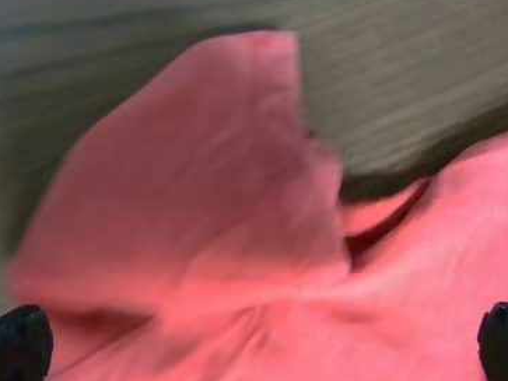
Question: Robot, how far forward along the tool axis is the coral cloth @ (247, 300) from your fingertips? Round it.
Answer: about 0.06 metres

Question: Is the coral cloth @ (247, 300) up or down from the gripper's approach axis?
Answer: down

